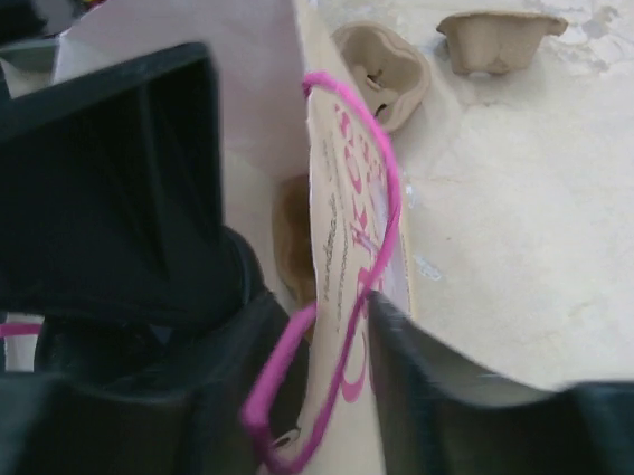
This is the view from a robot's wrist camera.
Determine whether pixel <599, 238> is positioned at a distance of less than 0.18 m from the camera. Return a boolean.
false
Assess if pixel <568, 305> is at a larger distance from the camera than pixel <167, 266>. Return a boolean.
true
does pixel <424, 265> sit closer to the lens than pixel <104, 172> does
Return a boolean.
false
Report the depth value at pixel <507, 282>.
0.412 m
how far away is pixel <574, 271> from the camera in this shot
0.411 m
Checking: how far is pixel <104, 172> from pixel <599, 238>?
0.455 m
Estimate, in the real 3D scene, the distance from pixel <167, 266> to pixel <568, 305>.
0.406 m
